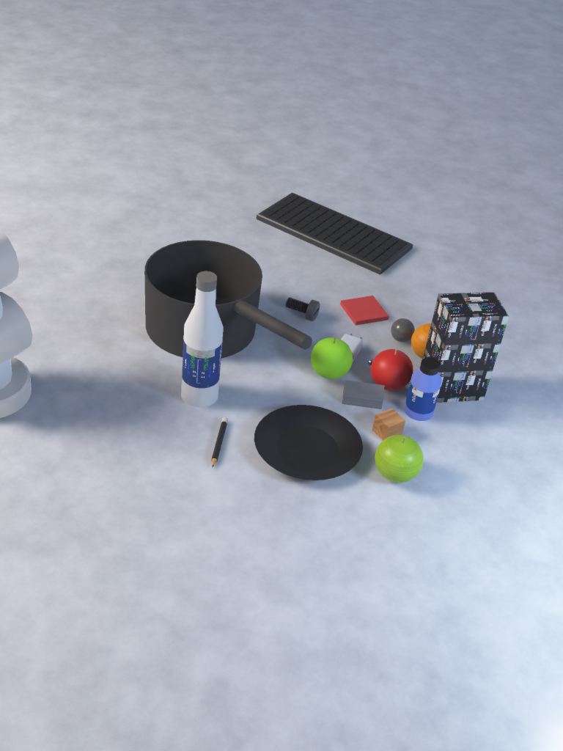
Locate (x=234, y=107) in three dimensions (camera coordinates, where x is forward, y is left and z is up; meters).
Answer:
(2.462, 0.118, 0.668)

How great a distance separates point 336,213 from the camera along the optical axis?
207.9cm

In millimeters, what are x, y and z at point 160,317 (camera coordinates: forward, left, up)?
(1648, 201, 96)

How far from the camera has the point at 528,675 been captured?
125.1 cm

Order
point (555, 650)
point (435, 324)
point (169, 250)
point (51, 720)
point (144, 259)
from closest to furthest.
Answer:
point (51, 720)
point (555, 650)
point (435, 324)
point (169, 250)
point (144, 259)

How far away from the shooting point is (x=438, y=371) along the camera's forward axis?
1.565 m

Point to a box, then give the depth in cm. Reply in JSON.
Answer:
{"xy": [465, 343], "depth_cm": 157.6}

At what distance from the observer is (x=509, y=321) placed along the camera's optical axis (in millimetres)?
1856

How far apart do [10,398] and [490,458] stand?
29.57 inches

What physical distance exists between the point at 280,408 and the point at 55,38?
62.86 inches

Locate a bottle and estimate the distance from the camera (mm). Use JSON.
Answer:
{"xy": [424, 390], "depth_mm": 1571}

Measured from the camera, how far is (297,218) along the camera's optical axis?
2040 millimetres

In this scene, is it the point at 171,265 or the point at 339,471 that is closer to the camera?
the point at 339,471

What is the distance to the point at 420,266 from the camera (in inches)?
77.74

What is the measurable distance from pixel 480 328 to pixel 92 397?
0.626 metres

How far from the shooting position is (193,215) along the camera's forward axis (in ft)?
6.696

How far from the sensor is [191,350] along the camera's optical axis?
59.69 inches

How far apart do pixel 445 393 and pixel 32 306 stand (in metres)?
0.735

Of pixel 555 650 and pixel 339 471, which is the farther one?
pixel 339 471
